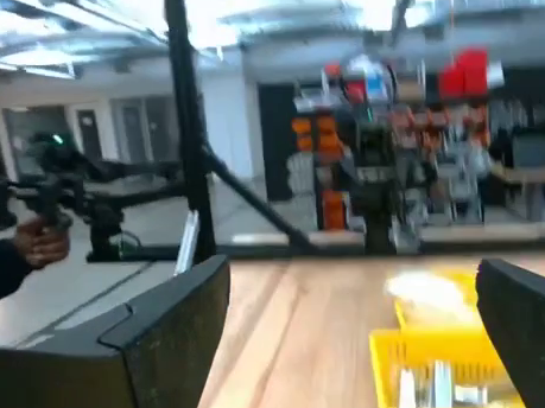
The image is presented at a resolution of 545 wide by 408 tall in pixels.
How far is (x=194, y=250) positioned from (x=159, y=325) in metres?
0.73

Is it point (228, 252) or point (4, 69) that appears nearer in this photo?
point (228, 252)

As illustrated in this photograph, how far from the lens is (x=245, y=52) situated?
13.056ft

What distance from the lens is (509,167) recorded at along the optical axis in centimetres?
202.8

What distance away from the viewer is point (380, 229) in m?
0.73

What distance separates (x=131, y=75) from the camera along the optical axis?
14.268ft

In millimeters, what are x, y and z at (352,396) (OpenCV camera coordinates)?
(78, 188, 365)

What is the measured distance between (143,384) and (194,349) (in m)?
0.02

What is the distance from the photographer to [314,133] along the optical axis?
281.4cm

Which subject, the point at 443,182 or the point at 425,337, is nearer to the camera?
the point at 425,337

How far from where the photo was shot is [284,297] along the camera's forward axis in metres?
0.61

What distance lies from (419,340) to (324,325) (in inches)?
6.65

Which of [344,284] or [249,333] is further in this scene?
[344,284]

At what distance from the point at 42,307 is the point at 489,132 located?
314.8cm

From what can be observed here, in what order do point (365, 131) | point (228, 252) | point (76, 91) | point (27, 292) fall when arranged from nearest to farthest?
point (365, 131), point (228, 252), point (27, 292), point (76, 91)

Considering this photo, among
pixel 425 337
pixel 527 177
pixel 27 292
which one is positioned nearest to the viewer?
pixel 425 337

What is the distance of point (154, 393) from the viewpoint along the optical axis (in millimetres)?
69

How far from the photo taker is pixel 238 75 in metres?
4.00

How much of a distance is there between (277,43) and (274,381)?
13.015 feet

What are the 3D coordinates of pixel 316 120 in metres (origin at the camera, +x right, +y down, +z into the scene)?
(0.327, -0.610, 2.784)

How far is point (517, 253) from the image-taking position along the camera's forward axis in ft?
2.17

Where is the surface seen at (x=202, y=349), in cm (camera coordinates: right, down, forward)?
(-1.5, 3.3, 8.8)

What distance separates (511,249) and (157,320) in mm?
763
